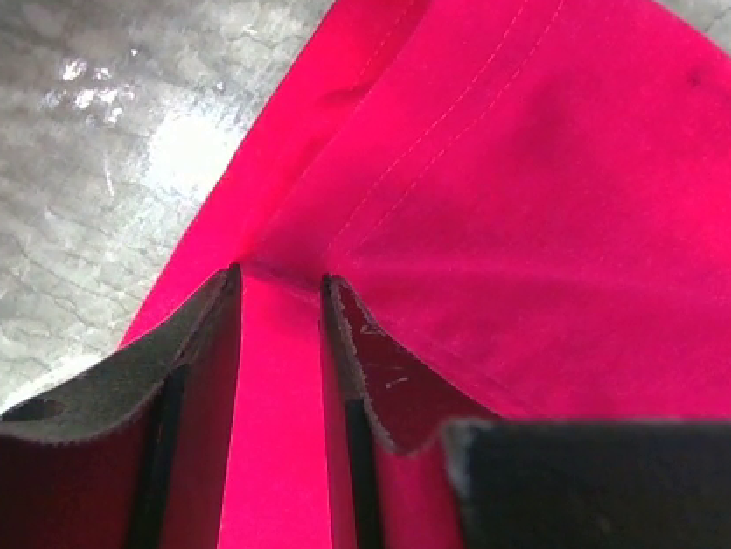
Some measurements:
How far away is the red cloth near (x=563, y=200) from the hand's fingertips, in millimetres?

about 64 mm

